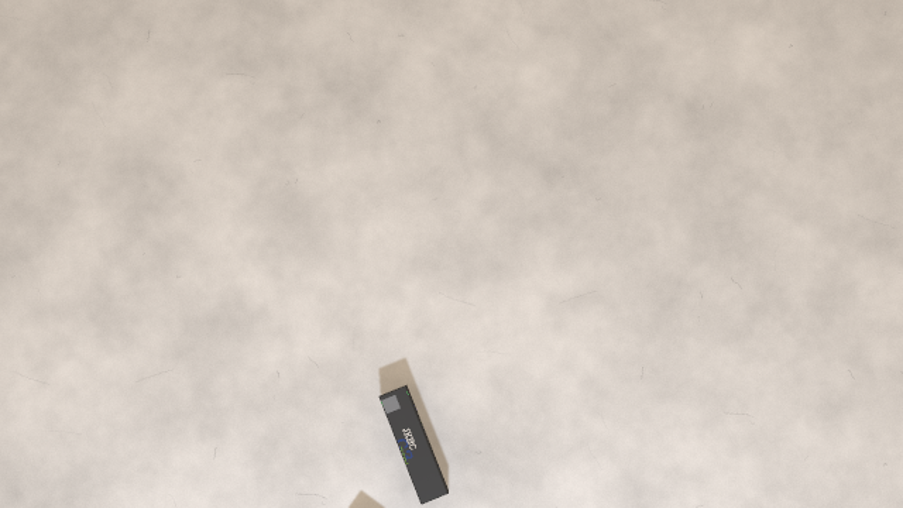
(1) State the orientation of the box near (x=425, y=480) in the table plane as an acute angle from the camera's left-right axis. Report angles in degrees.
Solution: 68 degrees
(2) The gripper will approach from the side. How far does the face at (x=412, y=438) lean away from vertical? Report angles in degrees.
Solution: 90 degrees
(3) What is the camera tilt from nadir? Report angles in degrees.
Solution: 6 degrees
